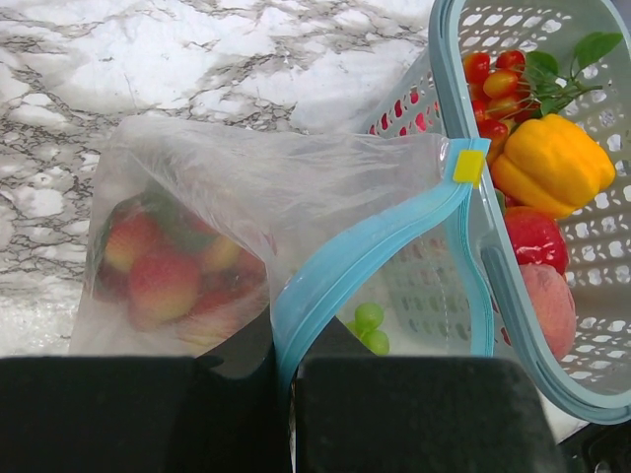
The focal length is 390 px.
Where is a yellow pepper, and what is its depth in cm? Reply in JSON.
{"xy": [550, 167], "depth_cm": 31.2}
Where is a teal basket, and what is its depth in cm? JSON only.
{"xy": [603, 273], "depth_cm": 34.8}
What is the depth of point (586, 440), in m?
0.440
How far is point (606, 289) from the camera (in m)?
0.345
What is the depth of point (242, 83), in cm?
35.8
